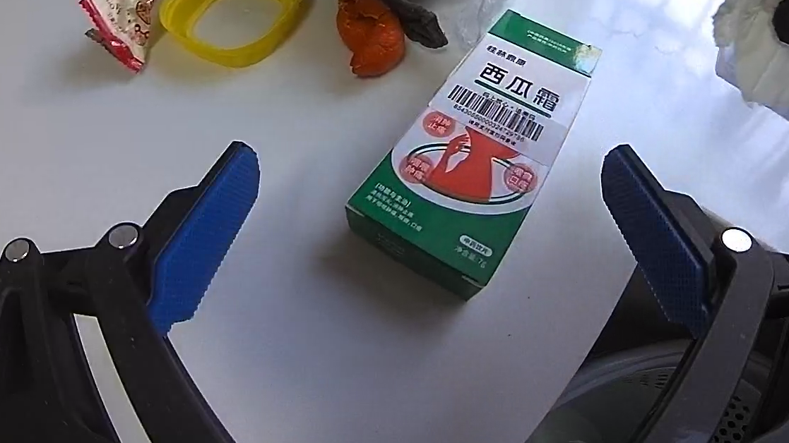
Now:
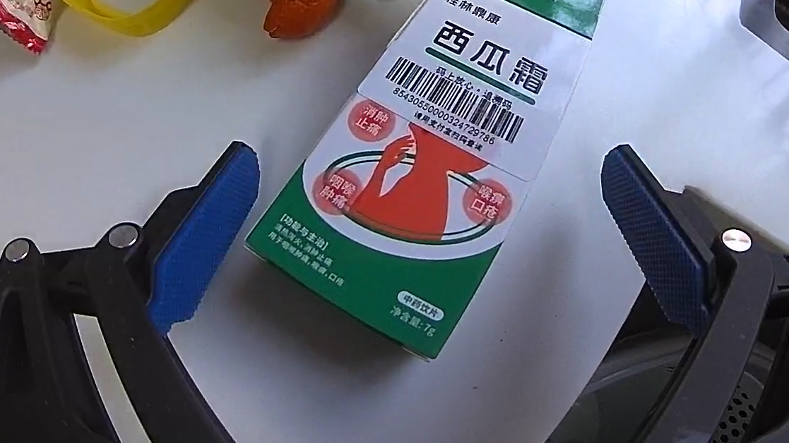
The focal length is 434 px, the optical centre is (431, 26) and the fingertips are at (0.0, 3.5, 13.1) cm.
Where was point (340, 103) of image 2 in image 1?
[416, 113]
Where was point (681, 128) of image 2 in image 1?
[664, 146]
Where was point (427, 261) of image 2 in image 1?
[479, 215]
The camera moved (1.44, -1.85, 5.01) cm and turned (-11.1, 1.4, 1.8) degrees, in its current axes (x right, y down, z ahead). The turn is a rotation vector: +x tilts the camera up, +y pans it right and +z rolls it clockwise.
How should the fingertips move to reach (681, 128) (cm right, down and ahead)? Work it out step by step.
Same point in image 1: (664, 146)
Lens distortion: too large to triangulate
Depth by eye ≈ 13.8 cm
Right of the camera ≈ 9.2 cm
Down from the camera ≈ 3.8 cm
Offset = (right, down, depth) - fingertips = (9.2, 3.8, 13.8) - (0.0, 3.5, 13.1) = (9.2, 0.3, 0.7) cm
Between the fingers? no
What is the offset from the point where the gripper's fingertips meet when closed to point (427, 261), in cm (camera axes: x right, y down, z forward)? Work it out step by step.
Same point in image 1: (479, 215)
Lens distortion: noticeable, but triangulation still works here
Corrected for the turn = (479, 215) rotated by (11.1, -1.4, -1.8) degrees = (470, 120)
Parallax in y = 120 - 261 = -141 px
Pixels from centre = 120 - 26 = 94 px
Depth = (focal length · move down - pixels from centre · move ahead) / parallax = (434 · (-1.85) - 94 · 5.01) / (-141) = (-802.9 - 470.94) / (-141) = -1273.84 / (-141) = 9.0 cm
Right of the camera ≈ -0.1 cm
Down from the camera ≈ 5.5 cm
Offset = (right, down, depth) - fingertips = (-0.1, 5.5, 9.0) - (0.0, 3.5, 13.1) = (-0.1, 2.0, -4.1) cm
Between the fingers? maybe
